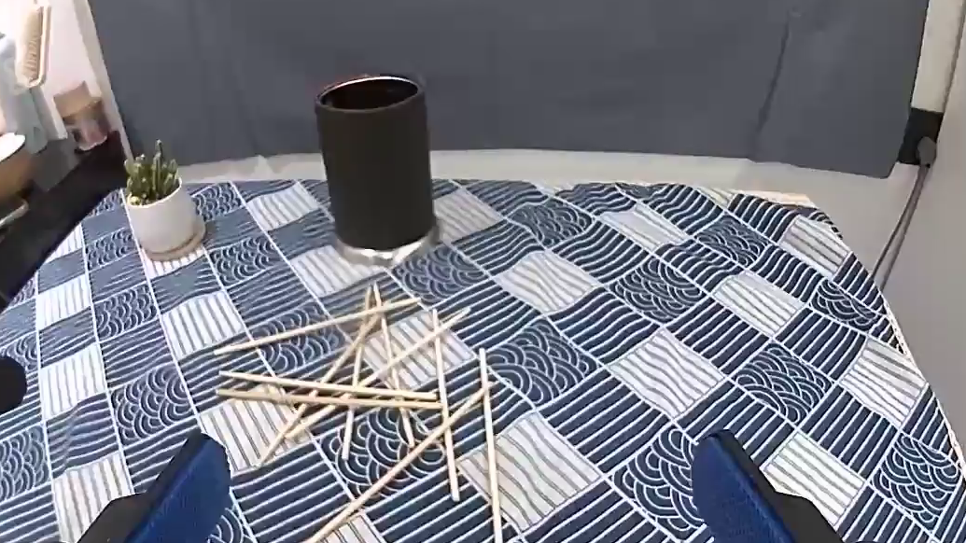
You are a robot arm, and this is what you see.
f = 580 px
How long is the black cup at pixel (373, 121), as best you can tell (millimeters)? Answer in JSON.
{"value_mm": 182}
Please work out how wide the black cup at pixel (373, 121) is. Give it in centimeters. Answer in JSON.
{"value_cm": 10.1}
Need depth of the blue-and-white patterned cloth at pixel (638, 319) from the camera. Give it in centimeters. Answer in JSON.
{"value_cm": 49.1}
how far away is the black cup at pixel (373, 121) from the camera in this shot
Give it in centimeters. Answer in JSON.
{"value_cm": 49.3}
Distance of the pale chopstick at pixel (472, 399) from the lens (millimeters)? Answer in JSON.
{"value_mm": 422}
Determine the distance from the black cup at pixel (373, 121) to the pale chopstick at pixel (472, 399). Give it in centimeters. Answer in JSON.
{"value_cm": 25.4}
